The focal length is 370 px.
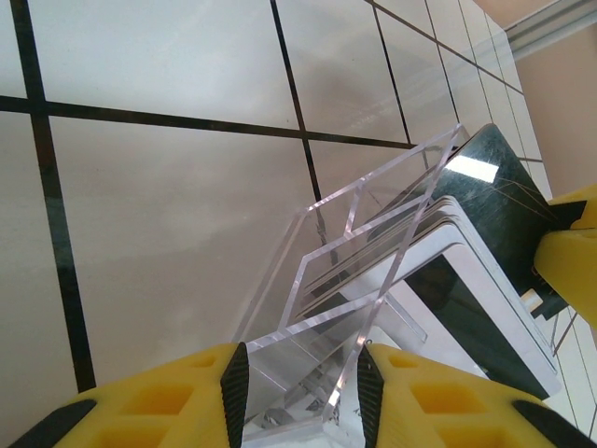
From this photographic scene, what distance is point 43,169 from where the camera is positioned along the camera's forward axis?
92 millimetres

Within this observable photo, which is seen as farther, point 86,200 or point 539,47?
point 539,47

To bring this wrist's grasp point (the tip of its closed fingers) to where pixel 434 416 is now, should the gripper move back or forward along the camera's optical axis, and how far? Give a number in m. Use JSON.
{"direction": "back", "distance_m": 0.035}

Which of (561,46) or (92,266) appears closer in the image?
(92,266)

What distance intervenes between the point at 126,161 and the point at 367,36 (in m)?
0.184

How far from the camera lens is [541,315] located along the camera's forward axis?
0.136 metres

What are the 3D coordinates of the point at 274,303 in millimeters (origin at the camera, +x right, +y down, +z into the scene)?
(-8, 28, 134)

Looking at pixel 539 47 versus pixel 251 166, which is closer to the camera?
pixel 251 166

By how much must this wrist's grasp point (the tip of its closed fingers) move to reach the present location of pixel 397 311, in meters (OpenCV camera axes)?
(0.025, -0.012, 0.003)

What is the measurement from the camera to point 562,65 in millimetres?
544

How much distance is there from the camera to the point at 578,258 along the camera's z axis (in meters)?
0.122

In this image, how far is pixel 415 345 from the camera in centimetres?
10.2

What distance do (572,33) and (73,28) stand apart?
2.192 feet

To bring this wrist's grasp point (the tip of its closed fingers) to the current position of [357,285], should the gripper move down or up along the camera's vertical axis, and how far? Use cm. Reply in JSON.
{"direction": "up", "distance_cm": 1.9}

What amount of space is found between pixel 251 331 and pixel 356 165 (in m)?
0.104

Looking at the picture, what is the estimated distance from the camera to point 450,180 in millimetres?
106

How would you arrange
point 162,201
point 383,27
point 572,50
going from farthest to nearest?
1. point 572,50
2. point 383,27
3. point 162,201

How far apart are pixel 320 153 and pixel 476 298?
0.096 m

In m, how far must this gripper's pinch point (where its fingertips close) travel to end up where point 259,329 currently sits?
0.036

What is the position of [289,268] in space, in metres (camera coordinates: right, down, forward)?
(-0.003, 0.016, 0.143)

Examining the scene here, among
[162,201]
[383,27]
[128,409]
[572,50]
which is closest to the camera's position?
[128,409]

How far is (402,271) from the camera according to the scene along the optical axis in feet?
0.313

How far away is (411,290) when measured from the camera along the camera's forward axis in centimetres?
9.6

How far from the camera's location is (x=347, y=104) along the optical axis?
19.6 centimetres

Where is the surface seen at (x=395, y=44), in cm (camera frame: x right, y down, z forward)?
(6.9, -12.7, 25.5)

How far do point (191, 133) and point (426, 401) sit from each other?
10.4cm
